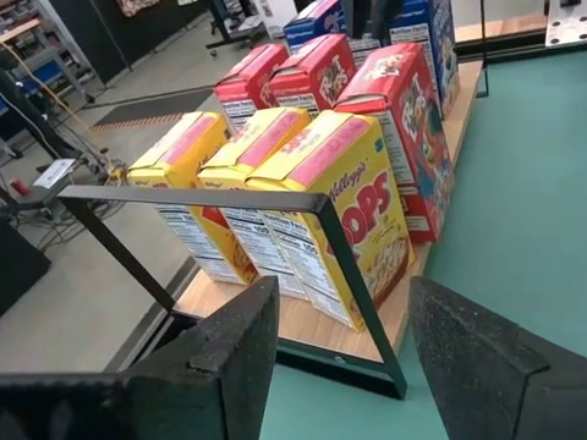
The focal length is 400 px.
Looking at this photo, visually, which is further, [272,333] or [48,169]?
[48,169]

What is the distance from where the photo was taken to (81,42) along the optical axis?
4.66 m

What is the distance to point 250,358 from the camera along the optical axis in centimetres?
7.5

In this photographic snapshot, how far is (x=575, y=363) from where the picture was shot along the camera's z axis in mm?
59

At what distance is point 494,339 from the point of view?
6.8 centimetres

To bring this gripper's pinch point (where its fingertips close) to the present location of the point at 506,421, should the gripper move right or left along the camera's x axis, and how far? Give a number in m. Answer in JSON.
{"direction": "right", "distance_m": 0.020}

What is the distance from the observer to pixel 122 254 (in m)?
0.30

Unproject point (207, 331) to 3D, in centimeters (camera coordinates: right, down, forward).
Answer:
(-1.6, 2.0, 7.2)

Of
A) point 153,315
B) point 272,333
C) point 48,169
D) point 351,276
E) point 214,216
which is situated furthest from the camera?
point 48,169

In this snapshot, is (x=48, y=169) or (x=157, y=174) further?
(x=48, y=169)

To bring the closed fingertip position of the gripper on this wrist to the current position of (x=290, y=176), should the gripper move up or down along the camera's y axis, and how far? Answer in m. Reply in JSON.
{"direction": "up", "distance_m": 0.041}

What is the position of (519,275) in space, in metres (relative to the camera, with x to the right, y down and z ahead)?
(0.173, 0.043, 0.294)

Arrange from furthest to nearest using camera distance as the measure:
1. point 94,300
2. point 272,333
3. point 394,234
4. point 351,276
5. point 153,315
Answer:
point 94,300, point 153,315, point 394,234, point 351,276, point 272,333

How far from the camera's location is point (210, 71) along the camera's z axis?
396.3 cm

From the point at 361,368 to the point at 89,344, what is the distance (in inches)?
69.42

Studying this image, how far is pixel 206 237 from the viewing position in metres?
0.29

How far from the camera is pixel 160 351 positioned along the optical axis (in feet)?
0.22

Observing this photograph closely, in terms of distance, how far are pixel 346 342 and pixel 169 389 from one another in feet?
0.75

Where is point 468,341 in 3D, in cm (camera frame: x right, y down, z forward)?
(3.3, 2.3, 7.2)

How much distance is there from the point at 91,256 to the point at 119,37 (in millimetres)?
3823

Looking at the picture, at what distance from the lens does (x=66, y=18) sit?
14.787ft

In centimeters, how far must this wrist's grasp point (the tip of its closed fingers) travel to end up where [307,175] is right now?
9.5

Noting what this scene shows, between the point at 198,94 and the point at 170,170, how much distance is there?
361.0 cm

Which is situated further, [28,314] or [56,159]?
[56,159]

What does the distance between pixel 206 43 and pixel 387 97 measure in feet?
16.95

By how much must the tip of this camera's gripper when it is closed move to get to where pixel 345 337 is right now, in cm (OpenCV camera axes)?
(2.0, 5.8, 15.2)

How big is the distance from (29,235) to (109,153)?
0.93 meters
